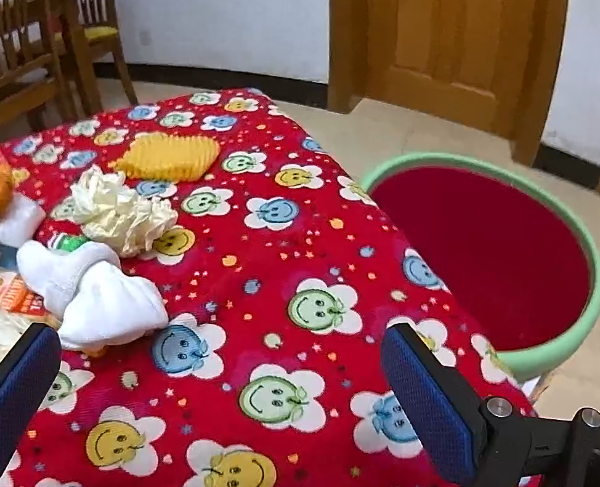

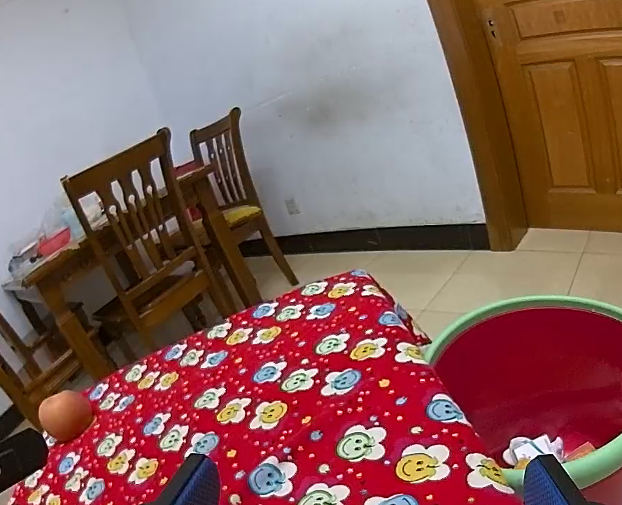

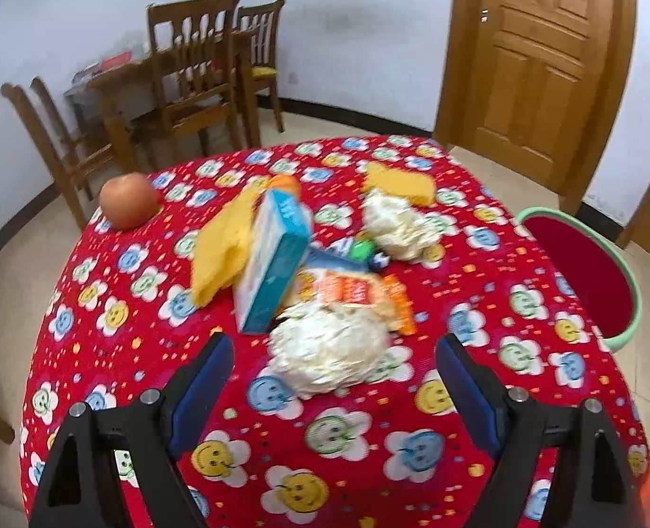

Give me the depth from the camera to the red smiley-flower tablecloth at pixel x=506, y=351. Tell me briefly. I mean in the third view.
The depth is 7.1 inches.
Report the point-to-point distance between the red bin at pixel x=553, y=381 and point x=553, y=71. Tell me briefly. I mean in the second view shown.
Around 58.7 inches.
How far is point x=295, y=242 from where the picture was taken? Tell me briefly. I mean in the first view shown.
Close to 9.2 inches.
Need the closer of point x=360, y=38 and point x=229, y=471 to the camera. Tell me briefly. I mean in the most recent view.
Point x=229, y=471, it seems.
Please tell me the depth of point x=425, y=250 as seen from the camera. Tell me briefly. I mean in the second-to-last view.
It's about 77.9 inches away.
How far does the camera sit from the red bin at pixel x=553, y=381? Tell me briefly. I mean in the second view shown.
It's roughly 17.0 inches from the lens.
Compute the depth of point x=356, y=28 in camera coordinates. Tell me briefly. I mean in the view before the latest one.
It's about 65.6 inches away.
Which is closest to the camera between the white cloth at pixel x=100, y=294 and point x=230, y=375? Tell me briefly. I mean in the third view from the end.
The white cloth at pixel x=100, y=294 is closer.
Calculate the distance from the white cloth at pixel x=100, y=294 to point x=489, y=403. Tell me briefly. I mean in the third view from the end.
Close to 5.8 inches.
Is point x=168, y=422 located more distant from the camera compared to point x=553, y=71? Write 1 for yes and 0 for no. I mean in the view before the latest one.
0
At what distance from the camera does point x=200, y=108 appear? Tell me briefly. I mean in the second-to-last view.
Point x=200, y=108 sits about 99.1 inches away.
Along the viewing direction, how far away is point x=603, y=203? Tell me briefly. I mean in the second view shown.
58.9 inches, roughly.
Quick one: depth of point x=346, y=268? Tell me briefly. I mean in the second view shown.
It's about 83.3 inches away.
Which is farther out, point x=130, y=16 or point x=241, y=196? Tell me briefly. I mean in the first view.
Point x=130, y=16, it's more distant.
